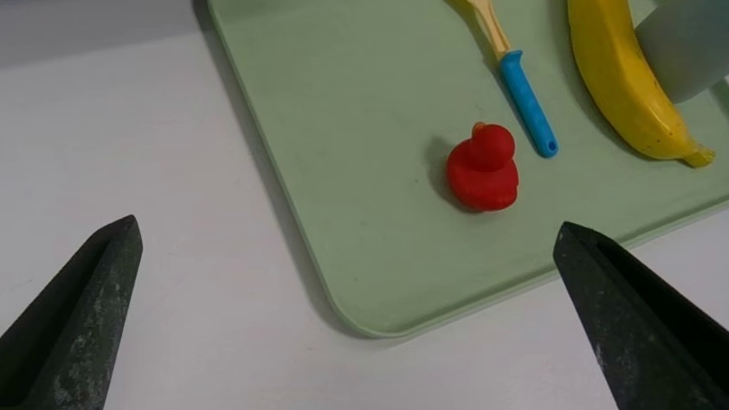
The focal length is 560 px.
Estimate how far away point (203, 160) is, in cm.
32.8
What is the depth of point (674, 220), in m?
0.393
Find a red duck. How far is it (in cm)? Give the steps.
Position in the image: (482, 173)
Edge pixels: (482, 123), (482, 211)
Size in pixels = 211 - 123 = 88 px
Actual size: about 5.2 cm
Distance from the camera = focal length * actual size / size in pixels = 560 * 5.2 / 88 = 33.1 cm
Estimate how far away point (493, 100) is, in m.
0.390
